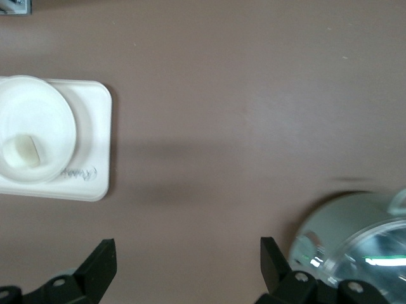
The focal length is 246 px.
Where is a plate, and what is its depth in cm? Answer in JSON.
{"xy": [38, 107], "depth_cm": 46.4}
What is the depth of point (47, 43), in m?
0.46
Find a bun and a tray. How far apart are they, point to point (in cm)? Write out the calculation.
Bun: at (24, 151), depth ≈ 43.6 cm
Tray: at (92, 145), depth ≈ 46.0 cm
Offset in the image plane ≈ 11.4 cm
Depth offset = 46.0 - 43.6 = 2.4 cm
Distance = √(offset in the image plane² + depth offset²) = √(11.4² + 2.4²) = 11.6 cm
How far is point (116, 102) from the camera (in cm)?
45.4
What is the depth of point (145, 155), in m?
0.46
